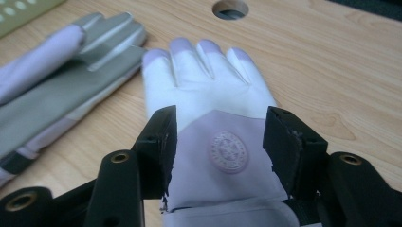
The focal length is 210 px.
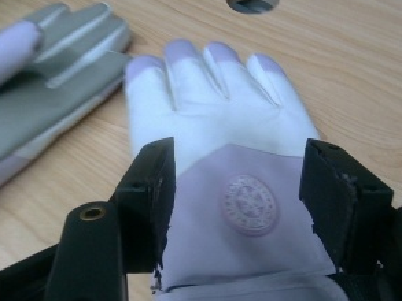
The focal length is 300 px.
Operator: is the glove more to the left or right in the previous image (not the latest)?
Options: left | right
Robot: left
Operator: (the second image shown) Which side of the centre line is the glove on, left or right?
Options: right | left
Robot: left
